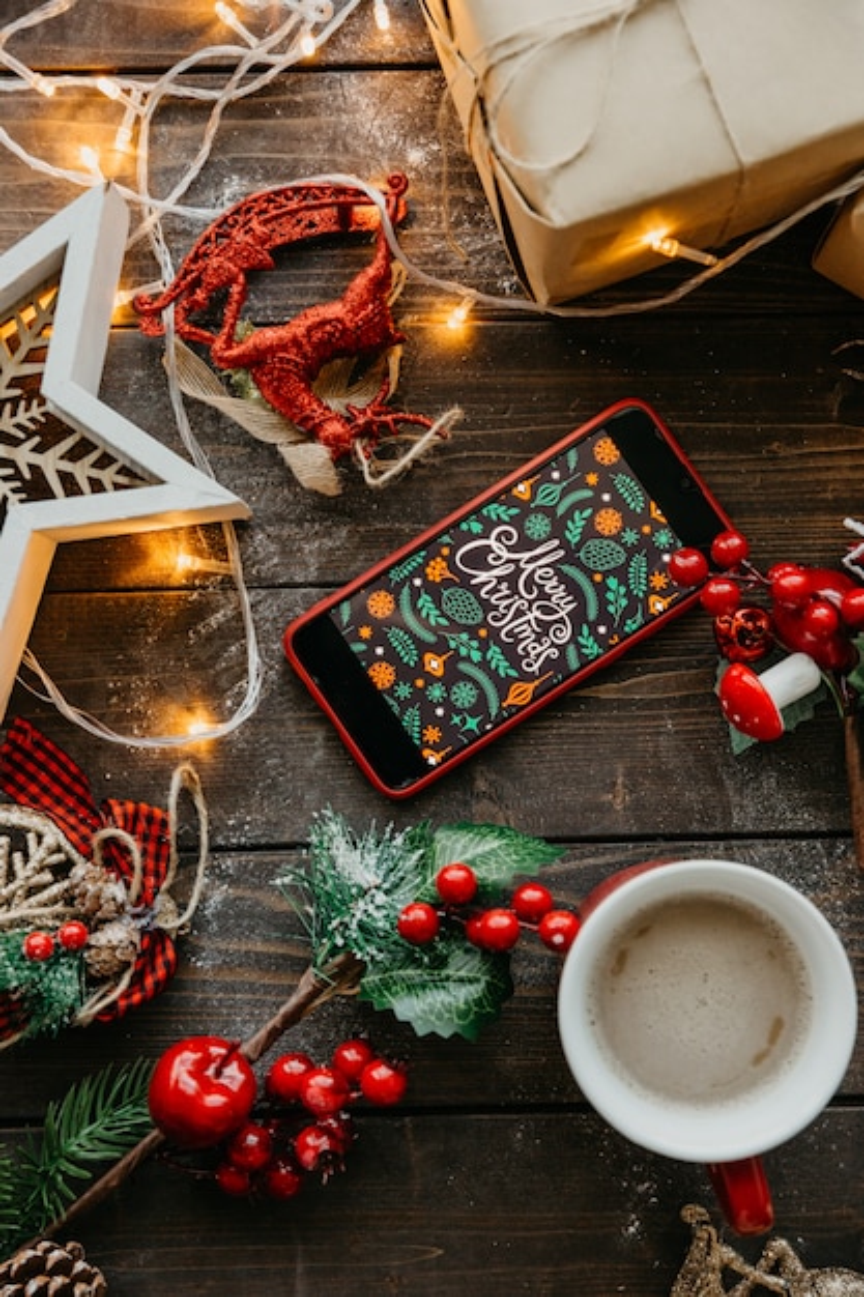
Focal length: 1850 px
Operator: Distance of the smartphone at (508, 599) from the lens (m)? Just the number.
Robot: 0.678
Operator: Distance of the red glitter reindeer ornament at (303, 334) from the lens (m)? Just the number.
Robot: 0.668
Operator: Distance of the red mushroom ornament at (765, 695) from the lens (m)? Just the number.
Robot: 0.640
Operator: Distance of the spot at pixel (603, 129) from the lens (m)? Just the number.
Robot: 0.617
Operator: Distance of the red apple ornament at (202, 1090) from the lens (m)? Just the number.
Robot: 0.603
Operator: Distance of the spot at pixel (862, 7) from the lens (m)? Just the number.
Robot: 0.618
